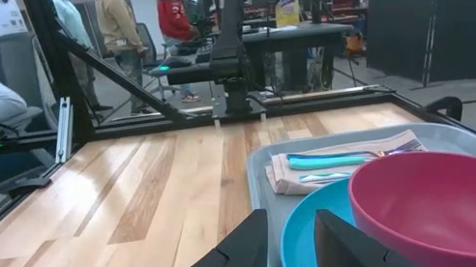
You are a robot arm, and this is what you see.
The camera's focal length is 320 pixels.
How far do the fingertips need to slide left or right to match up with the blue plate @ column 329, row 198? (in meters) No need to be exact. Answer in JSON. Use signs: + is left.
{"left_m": -0.07}
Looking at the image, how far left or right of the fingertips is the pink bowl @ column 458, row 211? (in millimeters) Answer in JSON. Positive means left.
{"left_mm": -178}
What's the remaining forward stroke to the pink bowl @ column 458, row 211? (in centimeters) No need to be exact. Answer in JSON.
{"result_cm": 17}
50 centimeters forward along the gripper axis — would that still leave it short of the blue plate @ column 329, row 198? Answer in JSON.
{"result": false}
